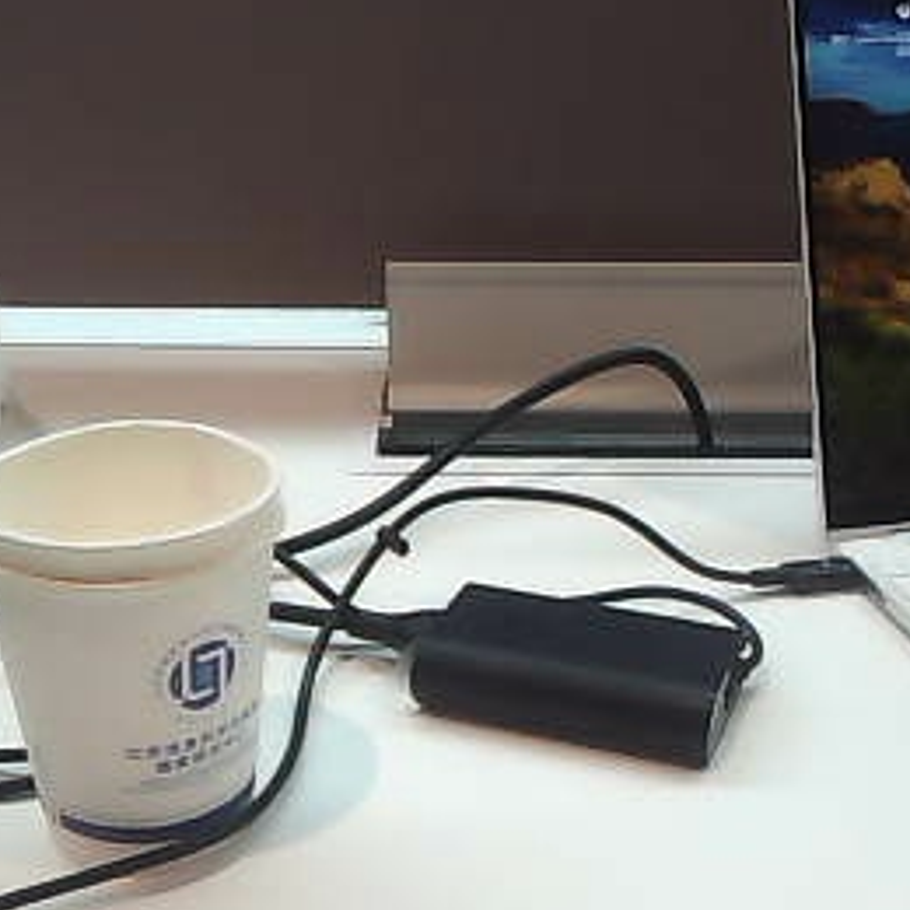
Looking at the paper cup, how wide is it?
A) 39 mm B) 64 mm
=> B
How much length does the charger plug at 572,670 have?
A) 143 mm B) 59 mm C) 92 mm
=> C
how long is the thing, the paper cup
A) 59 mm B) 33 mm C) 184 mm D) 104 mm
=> D
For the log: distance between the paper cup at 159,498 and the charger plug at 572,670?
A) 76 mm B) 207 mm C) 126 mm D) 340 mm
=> C
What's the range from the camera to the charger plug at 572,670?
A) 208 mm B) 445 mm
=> B
